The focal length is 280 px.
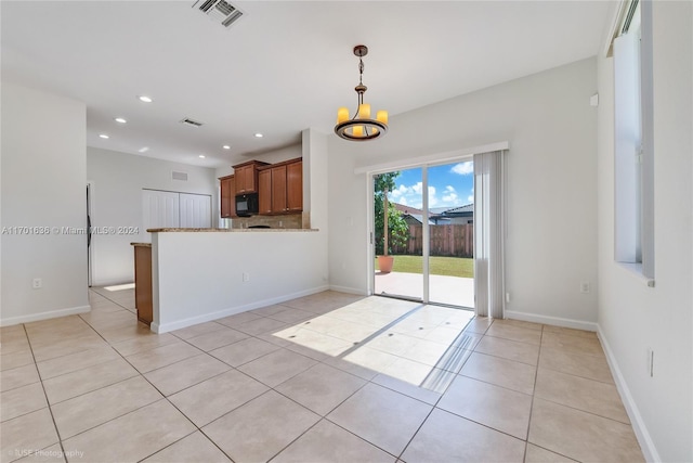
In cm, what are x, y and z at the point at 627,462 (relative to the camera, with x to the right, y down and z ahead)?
(132, 109, 130)

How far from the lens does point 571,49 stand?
2.79 m

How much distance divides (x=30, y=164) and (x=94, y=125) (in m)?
1.52

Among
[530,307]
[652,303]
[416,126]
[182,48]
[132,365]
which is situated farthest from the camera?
[416,126]

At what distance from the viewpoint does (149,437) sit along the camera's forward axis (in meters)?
1.47

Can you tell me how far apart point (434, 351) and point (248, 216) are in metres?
5.32

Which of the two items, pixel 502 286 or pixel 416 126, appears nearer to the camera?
pixel 502 286

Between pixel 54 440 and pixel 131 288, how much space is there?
15.6 ft

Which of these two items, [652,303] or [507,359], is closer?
[652,303]

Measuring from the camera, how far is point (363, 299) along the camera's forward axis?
442 centimetres

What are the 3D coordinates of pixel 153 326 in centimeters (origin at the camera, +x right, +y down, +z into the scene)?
(-215, 106, 306)

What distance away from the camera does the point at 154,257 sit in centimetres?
302

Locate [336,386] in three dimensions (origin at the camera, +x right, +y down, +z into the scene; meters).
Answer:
(-0.07, 1.10, 1.96)

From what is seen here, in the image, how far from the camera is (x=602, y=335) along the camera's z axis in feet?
8.53

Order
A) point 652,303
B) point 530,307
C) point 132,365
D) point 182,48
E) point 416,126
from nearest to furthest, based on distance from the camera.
point 652,303, point 132,365, point 182,48, point 530,307, point 416,126

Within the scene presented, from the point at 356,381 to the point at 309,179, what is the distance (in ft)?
11.9

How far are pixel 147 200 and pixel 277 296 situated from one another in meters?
4.48

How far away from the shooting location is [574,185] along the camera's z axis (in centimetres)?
299

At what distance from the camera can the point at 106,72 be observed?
3098mm

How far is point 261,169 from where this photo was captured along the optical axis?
19.8ft

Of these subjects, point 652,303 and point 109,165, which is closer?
point 652,303

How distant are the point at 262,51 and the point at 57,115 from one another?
10.2ft

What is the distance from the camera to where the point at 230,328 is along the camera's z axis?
10.4 feet
